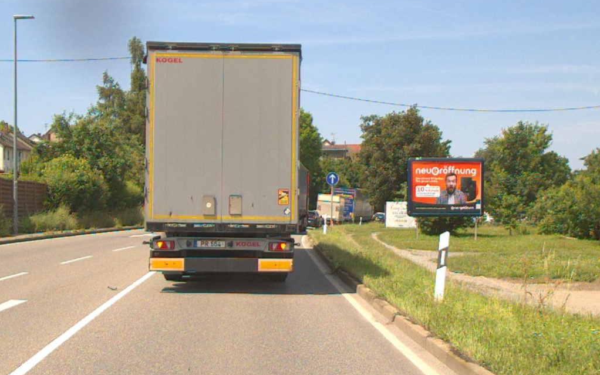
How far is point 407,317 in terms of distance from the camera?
11695mm

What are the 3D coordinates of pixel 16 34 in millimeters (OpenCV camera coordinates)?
(-11024, -5671, 36448)

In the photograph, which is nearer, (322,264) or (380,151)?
(322,264)

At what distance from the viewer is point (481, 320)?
10341 millimetres

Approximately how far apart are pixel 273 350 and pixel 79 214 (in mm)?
37414

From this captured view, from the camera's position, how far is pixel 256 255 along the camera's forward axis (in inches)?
643

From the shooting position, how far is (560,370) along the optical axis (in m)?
7.45

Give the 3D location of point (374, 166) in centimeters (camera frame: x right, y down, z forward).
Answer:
(560, -150, 7214)

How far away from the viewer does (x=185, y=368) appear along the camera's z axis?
8.55 meters

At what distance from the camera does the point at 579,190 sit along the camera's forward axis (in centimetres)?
4889

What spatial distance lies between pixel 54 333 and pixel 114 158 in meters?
42.3

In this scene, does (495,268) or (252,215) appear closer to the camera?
(252,215)

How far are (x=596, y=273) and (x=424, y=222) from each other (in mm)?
30399

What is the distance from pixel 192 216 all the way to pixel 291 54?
9.79ft

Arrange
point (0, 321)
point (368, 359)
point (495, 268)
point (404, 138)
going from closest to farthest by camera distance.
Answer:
point (368, 359)
point (0, 321)
point (495, 268)
point (404, 138)

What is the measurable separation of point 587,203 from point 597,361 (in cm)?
3964

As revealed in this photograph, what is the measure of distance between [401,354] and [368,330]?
6.12 ft

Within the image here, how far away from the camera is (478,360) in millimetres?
8521

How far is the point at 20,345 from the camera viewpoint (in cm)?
972

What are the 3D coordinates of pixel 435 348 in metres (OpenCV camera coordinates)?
(1.39, 1.57, 9.74)

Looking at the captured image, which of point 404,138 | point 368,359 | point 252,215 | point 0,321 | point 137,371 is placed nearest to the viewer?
point 137,371

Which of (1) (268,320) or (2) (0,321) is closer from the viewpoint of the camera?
(2) (0,321)

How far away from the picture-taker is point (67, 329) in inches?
428
